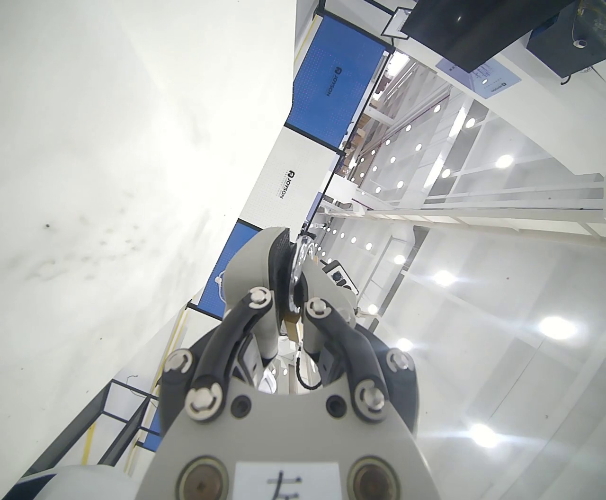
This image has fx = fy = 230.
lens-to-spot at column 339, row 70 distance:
2.68 m
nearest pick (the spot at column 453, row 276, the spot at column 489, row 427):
the spot at column 489, row 427
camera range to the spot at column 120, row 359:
0.32 m
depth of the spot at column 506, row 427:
2.93 m
